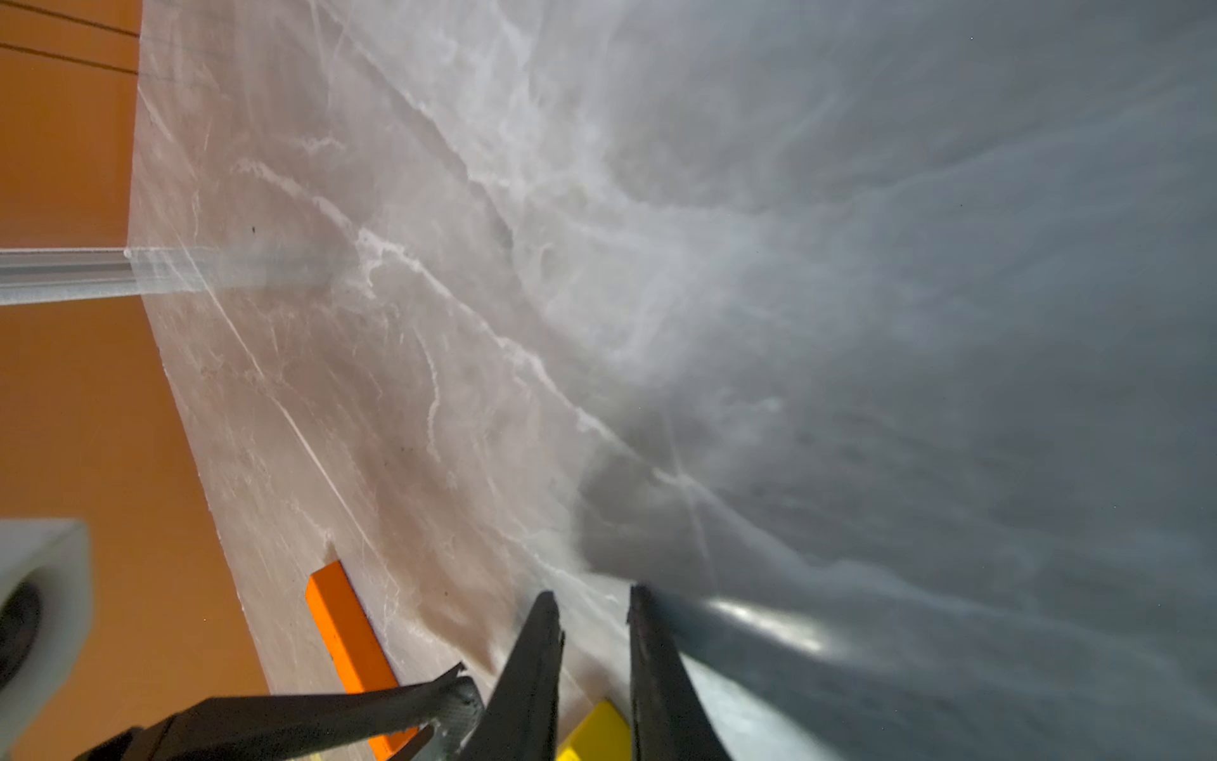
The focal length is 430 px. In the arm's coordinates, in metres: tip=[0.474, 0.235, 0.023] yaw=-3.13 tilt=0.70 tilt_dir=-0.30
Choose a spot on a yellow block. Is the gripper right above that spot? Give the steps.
Yellow block: pixel (602, 730)
Spot straight below the gripper: (617, 594)
Gap right in the image ≈ 0.000 m
Gap up in the image ≈ -0.037 m
Image right, in the arm's axes = (cos(yaw), sin(yaw)) = (cos(-3.13), sin(-3.13)) = (-1.000, -0.012)
Image up, in the arm's axes = (-sin(yaw), cos(yaw)) = (0.012, -1.000)
Move = gap right × image right + gap up × image up = 0.000 × (-1.000, -0.012) + (-0.037) × (0.012, -1.000) = (0.000, 0.037) m
Target = tip + move = (0.474, 0.235) + (0.000, 0.037) = (0.474, 0.272) m
Length of the move = √(0.000² + 0.037²) = 0.037 m
Lined up (within 0.02 m)? 0.037 ≥ 0.02, so no
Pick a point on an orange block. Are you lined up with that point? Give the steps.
Orange block: pixel (340, 616)
Spot straight below the gripper: (617, 594)
Gap right in the image ≈ -0.162 m
Gap up in the image ≈ -0.093 m
Image right, in the arm's axes = (cos(yaw), sin(yaw)) = (cos(-3.13), sin(-3.13)) = (-1.000, -0.012)
Image up, in the arm's axes = (-sin(yaw), cos(yaw)) = (0.012, -1.000)
Move = gap right × image right + gap up × image up = -0.162 × (-1.000, -0.012) + (-0.093) × (0.012, -1.000) = (0.161, 0.095) m
Target = tip + move = (0.474, 0.235) + (0.161, 0.095) = (0.635, 0.330) m
Length of the move = √(0.161² + 0.095²) = 0.187 m
Lined up (within 0.02 m)? 0.187 ≥ 0.02, so no
